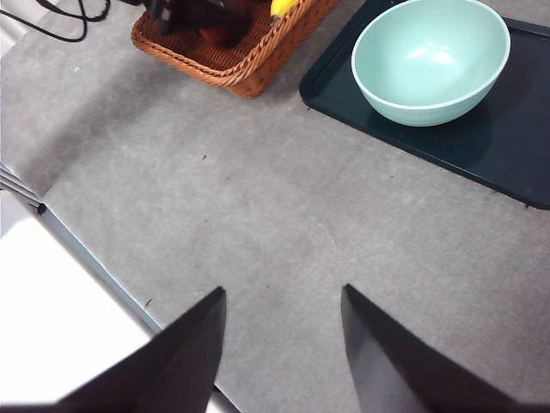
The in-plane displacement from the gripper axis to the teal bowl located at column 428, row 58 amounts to 0.139 m to the right and 0.069 m up.
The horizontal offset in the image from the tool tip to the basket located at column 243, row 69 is 0.037 m to the left.
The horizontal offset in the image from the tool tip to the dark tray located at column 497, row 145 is 0.176 m to the right.
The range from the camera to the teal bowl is 0.370 m.
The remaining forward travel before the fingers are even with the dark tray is 0.211 m.
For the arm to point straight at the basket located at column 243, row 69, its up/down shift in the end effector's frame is 0.059 m up.
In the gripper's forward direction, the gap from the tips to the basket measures 0.287 m.
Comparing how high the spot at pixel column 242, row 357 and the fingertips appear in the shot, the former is lower.
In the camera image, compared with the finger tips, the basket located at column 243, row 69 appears higher.
